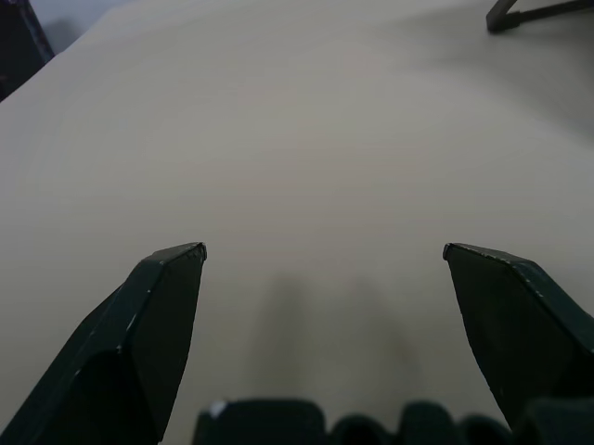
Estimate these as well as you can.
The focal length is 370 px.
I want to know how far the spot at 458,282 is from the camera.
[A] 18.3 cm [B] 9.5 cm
B

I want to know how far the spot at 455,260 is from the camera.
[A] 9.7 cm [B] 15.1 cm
A

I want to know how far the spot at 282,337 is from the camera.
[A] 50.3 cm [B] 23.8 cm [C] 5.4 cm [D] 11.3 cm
D

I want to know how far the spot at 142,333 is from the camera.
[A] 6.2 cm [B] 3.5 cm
A

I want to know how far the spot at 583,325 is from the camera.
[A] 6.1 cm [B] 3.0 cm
A

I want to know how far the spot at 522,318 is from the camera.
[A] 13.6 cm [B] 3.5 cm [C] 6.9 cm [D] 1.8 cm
C

